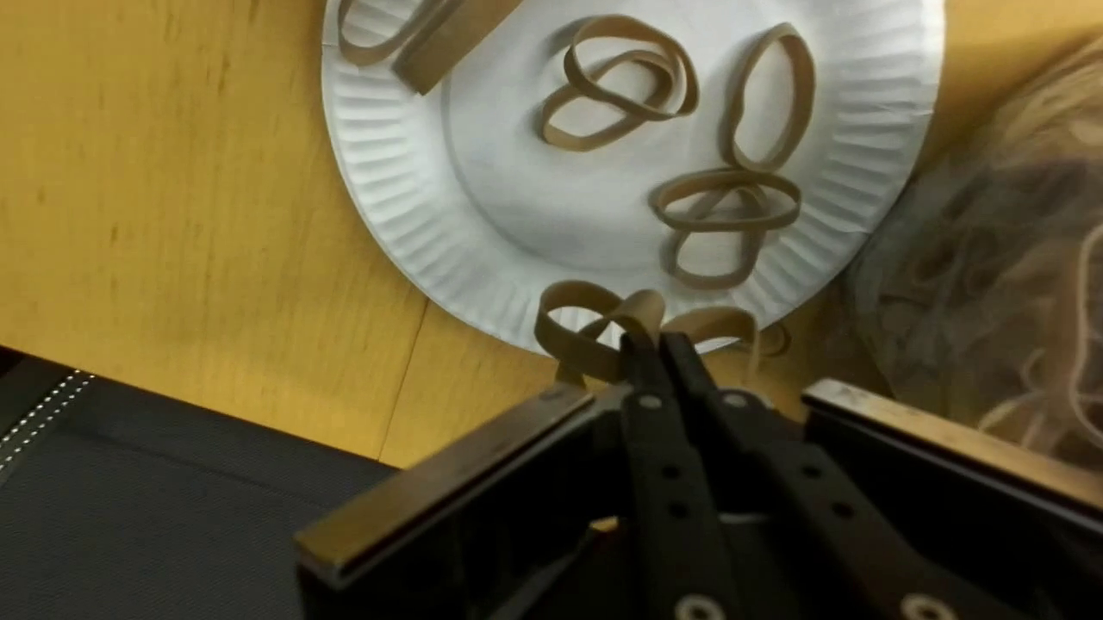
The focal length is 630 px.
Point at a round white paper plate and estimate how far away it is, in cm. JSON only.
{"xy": [517, 197], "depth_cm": 27.6}
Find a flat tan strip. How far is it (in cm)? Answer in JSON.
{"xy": [456, 43], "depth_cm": 23.4}
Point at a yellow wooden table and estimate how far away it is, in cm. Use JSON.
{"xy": [216, 214], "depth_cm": 30.1}
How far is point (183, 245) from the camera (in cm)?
31.3
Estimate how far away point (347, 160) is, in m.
0.264
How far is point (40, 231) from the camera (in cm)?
31.7
